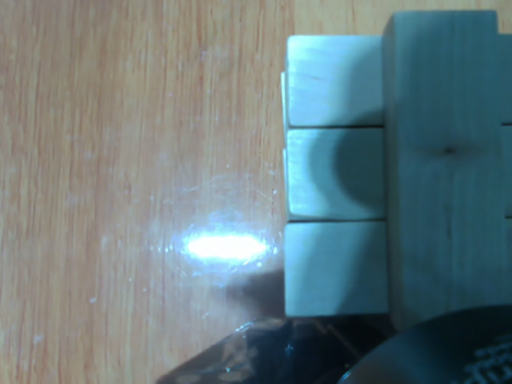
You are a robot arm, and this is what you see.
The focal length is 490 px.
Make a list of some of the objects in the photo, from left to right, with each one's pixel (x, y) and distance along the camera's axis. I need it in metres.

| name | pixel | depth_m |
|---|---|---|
| wooden block | [332, 268] | 0.127 |
| wooden block | [333, 81] | 0.129 |
| wooden block | [333, 174] | 0.128 |
| wooden block | [444, 170] | 0.116 |

